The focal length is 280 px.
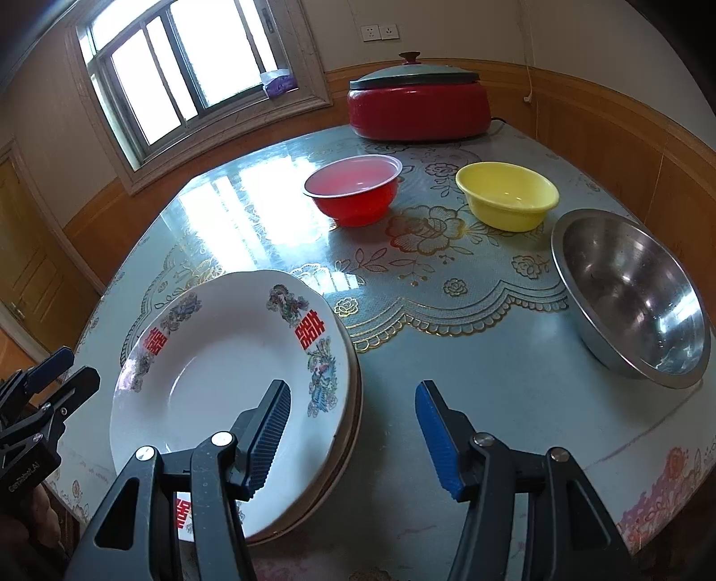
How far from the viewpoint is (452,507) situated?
0.398 ft

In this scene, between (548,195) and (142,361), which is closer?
(142,361)

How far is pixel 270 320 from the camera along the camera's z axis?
19.2 cm

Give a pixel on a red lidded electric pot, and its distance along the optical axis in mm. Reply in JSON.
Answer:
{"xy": [416, 105], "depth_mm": 393}

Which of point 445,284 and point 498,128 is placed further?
point 498,128

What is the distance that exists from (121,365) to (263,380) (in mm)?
250

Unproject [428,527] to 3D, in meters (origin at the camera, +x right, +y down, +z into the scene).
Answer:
(0.044, 0.124, 0.117)

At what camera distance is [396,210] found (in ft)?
1.024

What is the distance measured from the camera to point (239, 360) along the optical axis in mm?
197

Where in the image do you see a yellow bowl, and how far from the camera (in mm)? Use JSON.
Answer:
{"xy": [508, 195], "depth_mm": 273}

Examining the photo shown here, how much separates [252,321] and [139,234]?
202.8cm

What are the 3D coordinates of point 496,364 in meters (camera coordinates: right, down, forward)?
(0.101, 0.037, 0.170)

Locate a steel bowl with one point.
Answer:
(631,291)

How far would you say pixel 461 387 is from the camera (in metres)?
0.168

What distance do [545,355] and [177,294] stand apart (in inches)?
16.04

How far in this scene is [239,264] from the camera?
316 mm

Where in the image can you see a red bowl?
[354,190]

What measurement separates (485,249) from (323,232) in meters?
0.183

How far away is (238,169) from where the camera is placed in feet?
2.046

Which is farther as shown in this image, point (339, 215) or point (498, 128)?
point (498, 128)

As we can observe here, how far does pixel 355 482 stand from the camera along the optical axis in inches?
5.71
